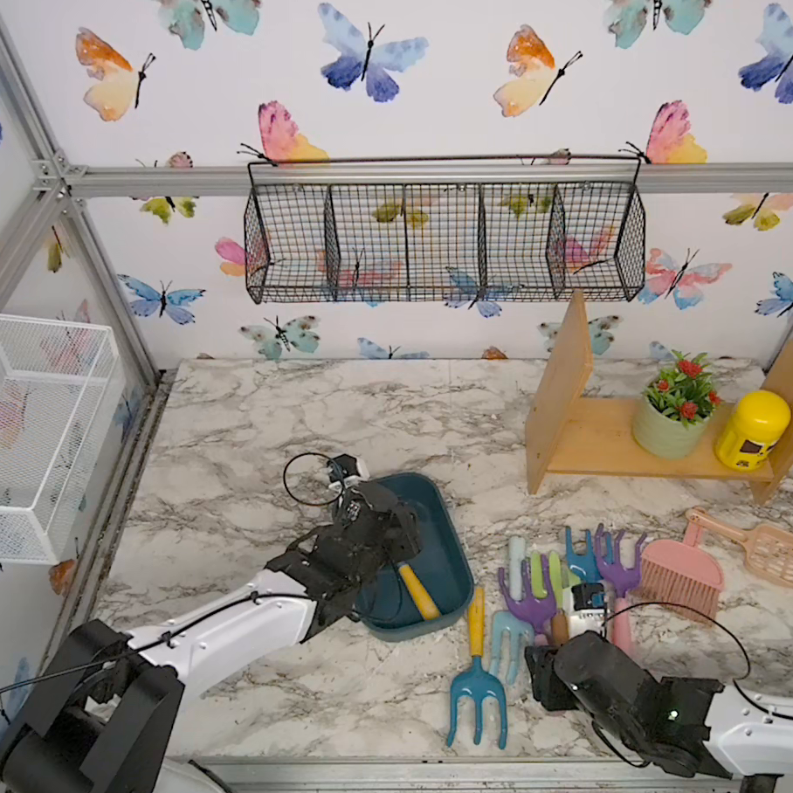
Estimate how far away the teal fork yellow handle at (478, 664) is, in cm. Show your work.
Real size: about 19.9 cm
Endpoints: (478, 586), (478, 742)
Size in the image = 742 - 586 = 156 px
Focal length: about 660 px
Depth = focal length * real size / size in the image = 660 * 19.9 / 156 = 84.2 cm
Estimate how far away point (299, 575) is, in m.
0.638
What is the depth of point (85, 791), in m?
0.430
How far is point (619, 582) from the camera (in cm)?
95.3
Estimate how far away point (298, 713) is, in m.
0.849
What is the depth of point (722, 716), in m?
0.592
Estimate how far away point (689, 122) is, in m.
0.920
